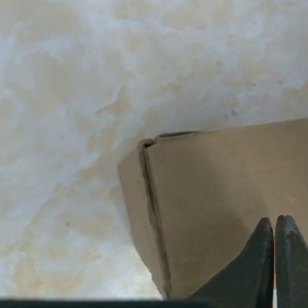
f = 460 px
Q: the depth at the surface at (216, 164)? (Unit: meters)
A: 0.164 meters.
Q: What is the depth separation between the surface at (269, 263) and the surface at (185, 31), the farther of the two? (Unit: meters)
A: 0.249 meters.
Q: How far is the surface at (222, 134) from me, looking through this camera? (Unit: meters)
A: 0.166 meters.
